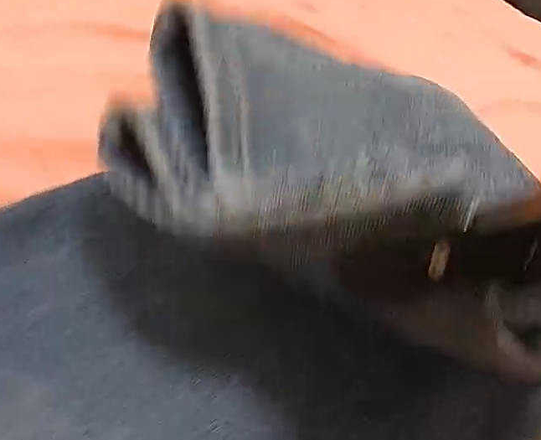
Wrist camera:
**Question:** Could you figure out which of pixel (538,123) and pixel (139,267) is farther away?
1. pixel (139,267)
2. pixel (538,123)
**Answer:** 2

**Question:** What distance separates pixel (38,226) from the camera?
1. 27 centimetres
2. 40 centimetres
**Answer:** 1

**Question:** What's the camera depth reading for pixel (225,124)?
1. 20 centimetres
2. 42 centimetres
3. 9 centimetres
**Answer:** 1

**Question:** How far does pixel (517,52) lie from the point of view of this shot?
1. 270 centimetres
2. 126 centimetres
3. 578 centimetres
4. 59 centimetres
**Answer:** 4

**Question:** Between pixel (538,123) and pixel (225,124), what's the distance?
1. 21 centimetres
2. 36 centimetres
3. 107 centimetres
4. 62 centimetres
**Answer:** 2

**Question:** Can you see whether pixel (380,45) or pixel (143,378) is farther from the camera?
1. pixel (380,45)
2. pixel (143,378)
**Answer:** 1

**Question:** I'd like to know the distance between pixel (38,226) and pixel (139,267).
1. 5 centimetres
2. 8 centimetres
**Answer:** 1

